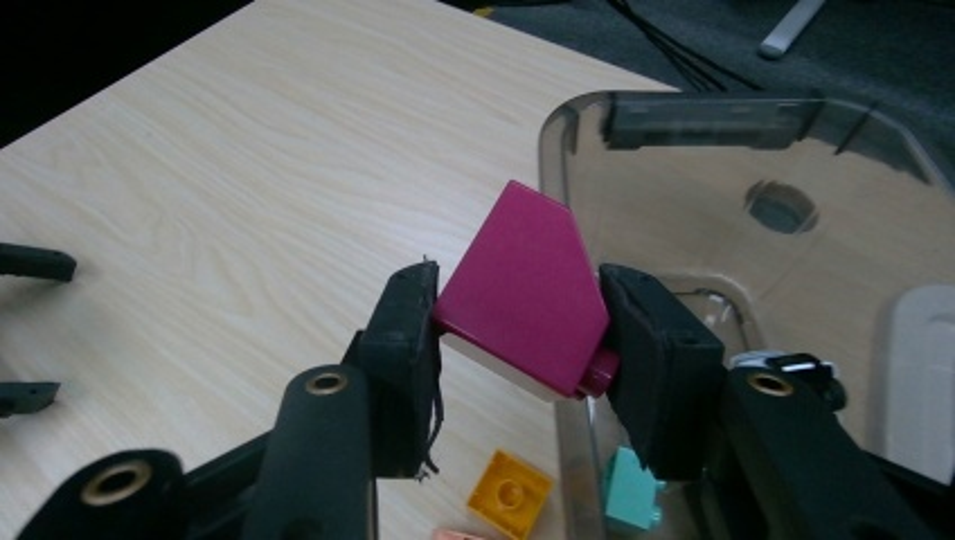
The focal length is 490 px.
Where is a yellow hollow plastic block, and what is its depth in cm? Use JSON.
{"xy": [507, 496], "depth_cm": 23.5}
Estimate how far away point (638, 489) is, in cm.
22.0
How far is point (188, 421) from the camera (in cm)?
27.9
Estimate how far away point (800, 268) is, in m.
0.29
